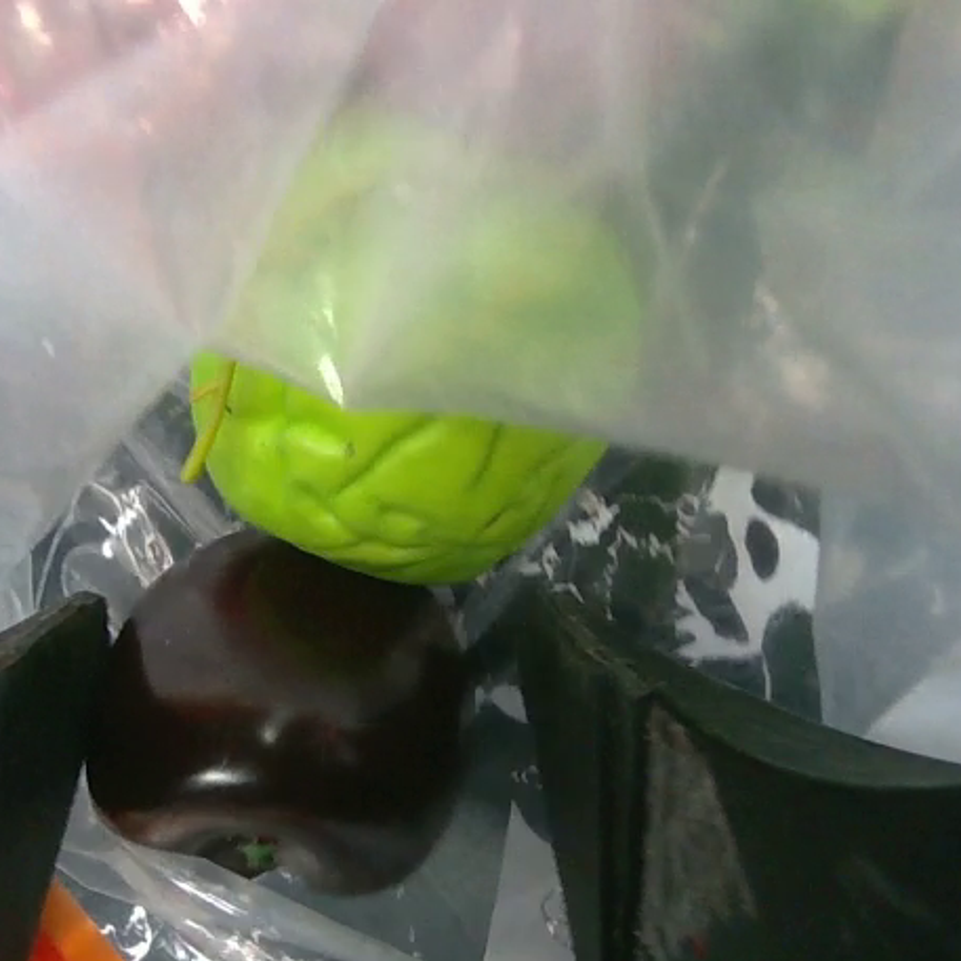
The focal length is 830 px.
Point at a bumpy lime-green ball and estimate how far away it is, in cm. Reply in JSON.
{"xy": [425, 499], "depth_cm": 11.7}
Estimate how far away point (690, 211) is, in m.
0.14
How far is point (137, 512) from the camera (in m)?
0.20
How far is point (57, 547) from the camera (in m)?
0.22
